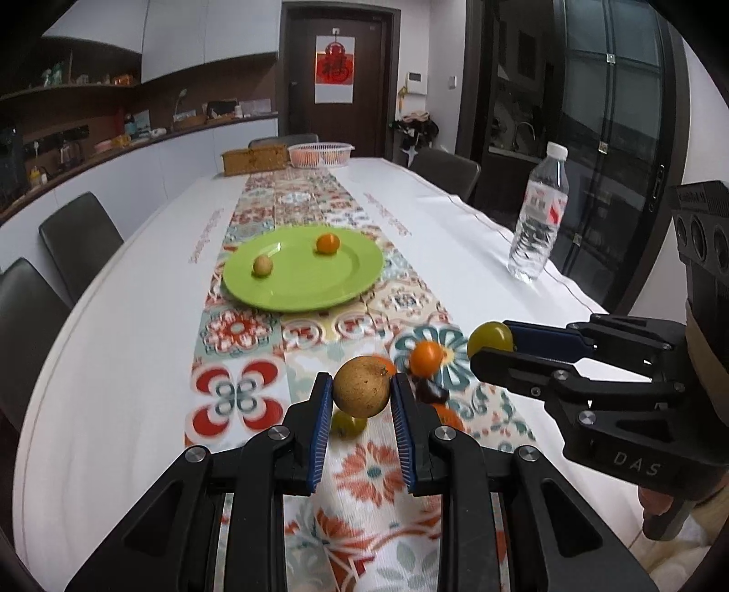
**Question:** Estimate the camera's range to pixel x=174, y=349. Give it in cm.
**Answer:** ~25.4 cm.

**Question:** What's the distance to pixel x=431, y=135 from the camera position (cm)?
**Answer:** ~185.0 cm.

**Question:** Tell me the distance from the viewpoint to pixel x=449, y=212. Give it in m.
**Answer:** ~0.602 m.

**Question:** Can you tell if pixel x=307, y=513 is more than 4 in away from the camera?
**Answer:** Yes.

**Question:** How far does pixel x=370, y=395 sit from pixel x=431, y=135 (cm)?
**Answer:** ~229.8 cm.

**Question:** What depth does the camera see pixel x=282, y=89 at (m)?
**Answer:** ~1.608 m.

